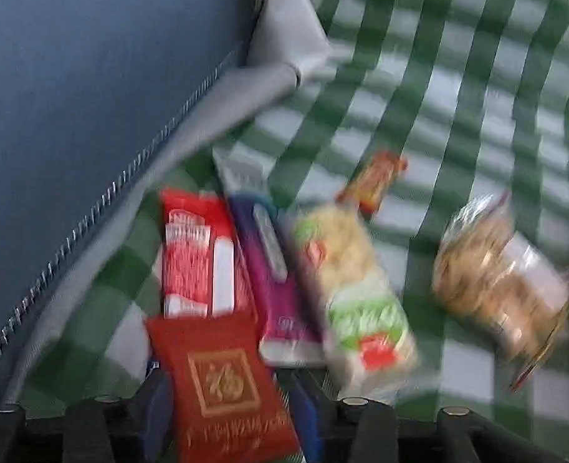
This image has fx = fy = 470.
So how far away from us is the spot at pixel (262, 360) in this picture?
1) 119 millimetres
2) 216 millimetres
2
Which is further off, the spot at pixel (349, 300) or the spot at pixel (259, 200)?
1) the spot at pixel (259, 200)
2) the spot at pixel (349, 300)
1
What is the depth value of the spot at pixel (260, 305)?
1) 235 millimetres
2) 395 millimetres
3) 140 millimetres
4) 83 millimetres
1
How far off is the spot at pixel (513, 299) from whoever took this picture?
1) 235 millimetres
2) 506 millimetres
1
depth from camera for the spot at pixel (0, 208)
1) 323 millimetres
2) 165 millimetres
2
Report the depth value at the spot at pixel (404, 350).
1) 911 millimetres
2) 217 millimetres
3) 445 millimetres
2
